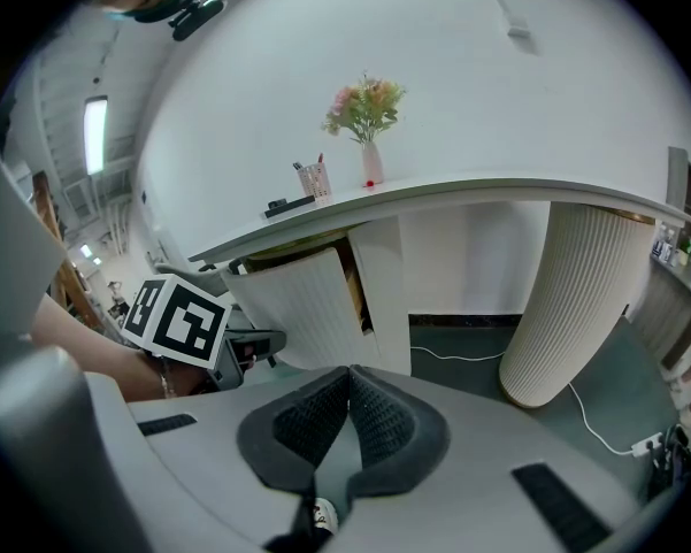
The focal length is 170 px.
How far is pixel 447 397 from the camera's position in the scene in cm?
6.2

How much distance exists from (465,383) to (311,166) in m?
1.017

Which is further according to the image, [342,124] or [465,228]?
[465,228]

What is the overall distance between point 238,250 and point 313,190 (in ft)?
1.307

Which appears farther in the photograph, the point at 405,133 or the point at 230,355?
the point at 405,133

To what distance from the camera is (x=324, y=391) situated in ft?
0.258

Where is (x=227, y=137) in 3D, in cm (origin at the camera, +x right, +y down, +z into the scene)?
(-71.4, -84.1, 76.3)

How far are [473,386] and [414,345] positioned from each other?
347 millimetres

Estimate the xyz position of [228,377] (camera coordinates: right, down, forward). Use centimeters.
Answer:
(-11.6, 9.9, 13.8)

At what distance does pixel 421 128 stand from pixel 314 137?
17.60 inches

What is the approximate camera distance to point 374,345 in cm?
39.0

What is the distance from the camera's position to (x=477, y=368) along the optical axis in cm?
61.8

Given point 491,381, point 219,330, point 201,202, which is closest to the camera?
point 219,330

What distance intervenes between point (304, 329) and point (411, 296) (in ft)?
2.433

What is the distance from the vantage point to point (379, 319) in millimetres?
373

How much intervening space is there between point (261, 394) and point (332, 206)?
0.154 meters

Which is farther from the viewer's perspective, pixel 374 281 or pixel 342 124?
pixel 342 124

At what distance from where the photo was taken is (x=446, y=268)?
733mm

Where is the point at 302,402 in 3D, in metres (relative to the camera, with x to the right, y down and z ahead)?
(-0.019, 0.055, 0.065)

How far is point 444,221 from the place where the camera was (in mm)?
640

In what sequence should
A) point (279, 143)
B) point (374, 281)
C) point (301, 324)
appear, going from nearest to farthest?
point (301, 324) < point (374, 281) < point (279, 143)

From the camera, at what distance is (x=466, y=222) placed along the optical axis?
60.6 cm

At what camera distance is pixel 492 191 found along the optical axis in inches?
5.19
